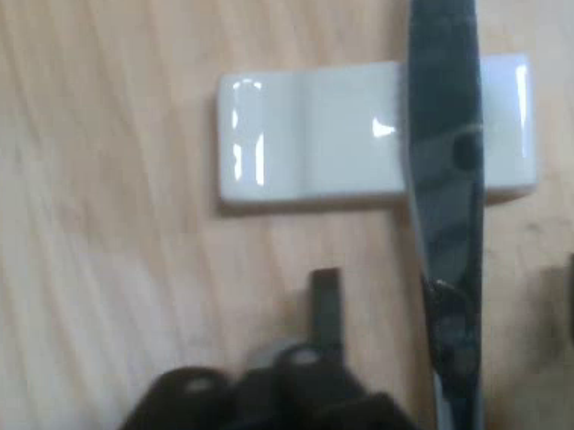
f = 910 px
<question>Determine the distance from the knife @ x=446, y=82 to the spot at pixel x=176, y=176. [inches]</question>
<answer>2.9 in</answer>
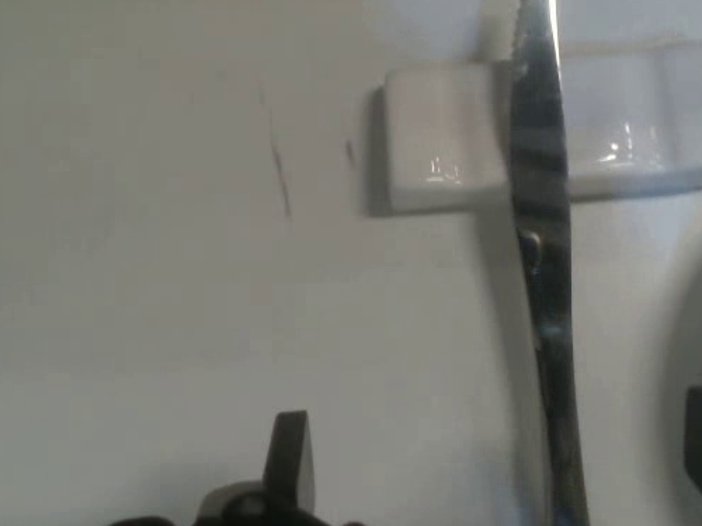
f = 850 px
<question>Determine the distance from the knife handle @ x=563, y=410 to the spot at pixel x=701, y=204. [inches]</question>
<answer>3.2 in</answer>
